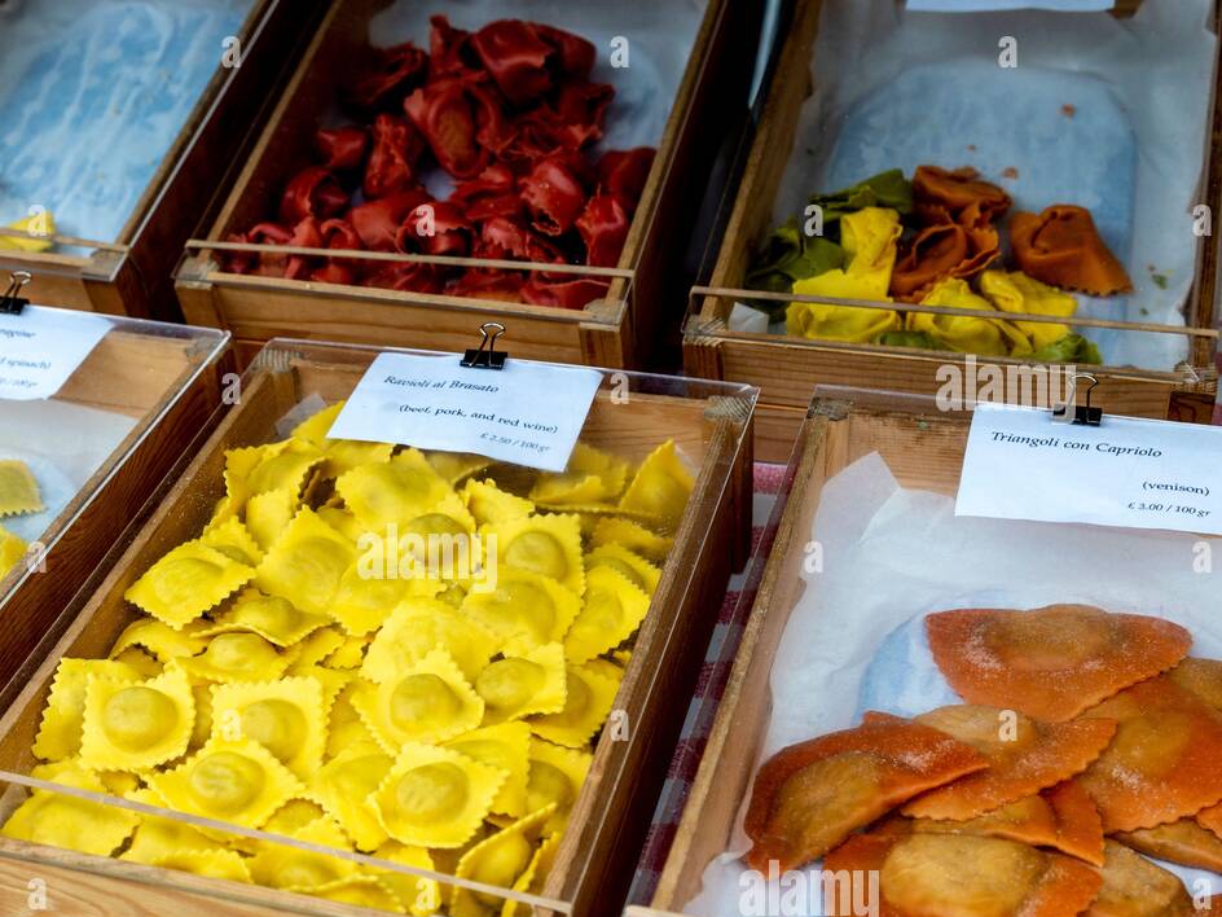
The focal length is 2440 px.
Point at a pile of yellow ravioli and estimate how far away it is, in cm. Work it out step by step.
Location: (365, 672)
Edge pixels: (1, 829), (678, 521)
Size in pixels = sqrt((678 - 1)**2 + (829 - 521)**2) = 744 px
True size ~ 29.7 cm
Depth = focal length * true size / size in pixels = 2440 * 29.7 / 744 = 97.4 cm
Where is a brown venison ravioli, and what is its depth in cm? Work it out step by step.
Location: (959, 894)
Edge pixels: (825, 867), (1094, 894)
Size in pixels = sqrt((1094 - 825)**2 + (894 - 867)**2) = 270 px
True size ~ 9.5 cm
Depth = focal length * true size / size in pixels = 2440 * 9.5 / 270 = 85.9 cm
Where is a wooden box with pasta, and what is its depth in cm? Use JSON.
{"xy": [352, 738], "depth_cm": 96.1}
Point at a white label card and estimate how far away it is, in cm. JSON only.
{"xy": [1102, 472], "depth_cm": 98.1}
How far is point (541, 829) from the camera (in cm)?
91.1
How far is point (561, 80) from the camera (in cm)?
138.7
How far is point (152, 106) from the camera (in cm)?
143.0
